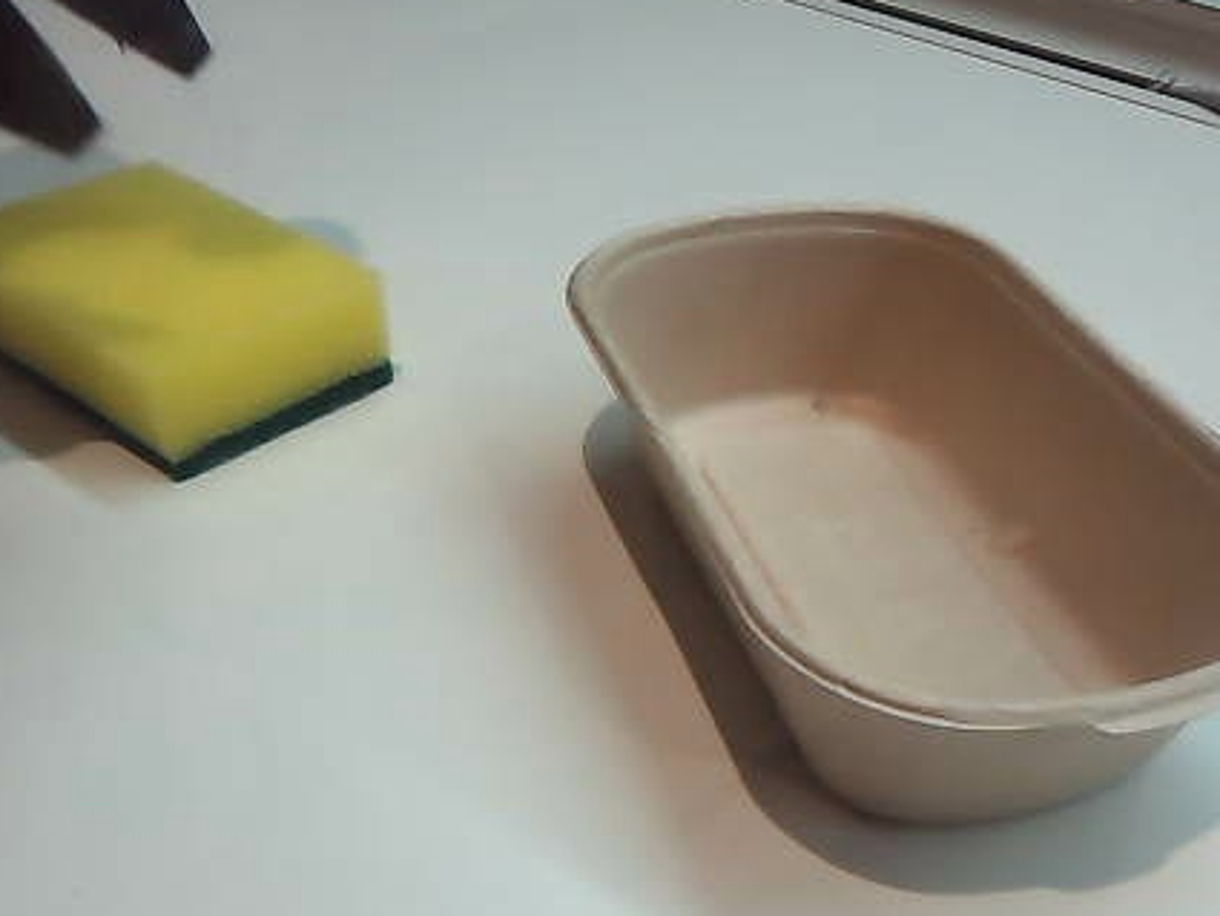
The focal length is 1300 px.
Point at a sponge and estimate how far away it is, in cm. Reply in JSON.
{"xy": [156, 291], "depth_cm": 32.6}
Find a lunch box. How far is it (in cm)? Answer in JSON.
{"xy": [945, 753], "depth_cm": 22.0}
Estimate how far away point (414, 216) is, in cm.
43.7
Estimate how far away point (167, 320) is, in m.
0.317
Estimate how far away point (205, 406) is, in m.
0.315
